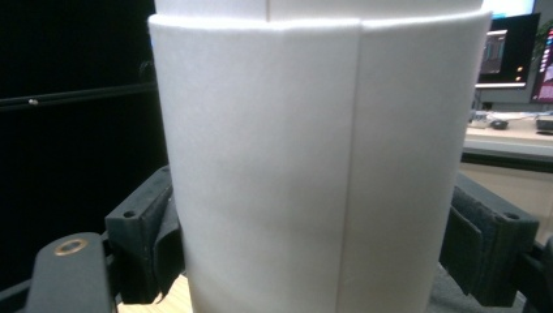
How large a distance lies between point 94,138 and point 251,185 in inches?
48.37

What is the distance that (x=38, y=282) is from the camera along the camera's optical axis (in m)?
0.053

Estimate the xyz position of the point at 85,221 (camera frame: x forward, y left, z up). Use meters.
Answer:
(1.056, 0.715, -0.243)

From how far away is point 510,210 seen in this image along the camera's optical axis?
2.64 inches

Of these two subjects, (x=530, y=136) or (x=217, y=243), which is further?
(x=530, y=136)

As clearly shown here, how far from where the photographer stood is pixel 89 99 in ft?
3.424

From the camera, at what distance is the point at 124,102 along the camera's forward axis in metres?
1.157

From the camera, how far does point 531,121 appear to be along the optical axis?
1.442 m

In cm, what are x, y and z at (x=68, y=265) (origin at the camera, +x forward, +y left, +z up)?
(5.7, 4.2, -2.2)

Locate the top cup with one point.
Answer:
(346,8)

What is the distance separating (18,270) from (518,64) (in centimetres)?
229.8

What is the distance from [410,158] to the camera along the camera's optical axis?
4.9 centimetres

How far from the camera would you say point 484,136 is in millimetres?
1278

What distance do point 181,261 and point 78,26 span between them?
4.137ft

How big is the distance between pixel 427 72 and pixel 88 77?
127.7 centimetres

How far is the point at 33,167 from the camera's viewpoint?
91.9cm

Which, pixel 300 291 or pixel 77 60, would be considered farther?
pixel 77 60

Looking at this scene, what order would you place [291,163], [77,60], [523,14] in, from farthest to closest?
1. [523,14]
2. [77,60]
3. [291,163]
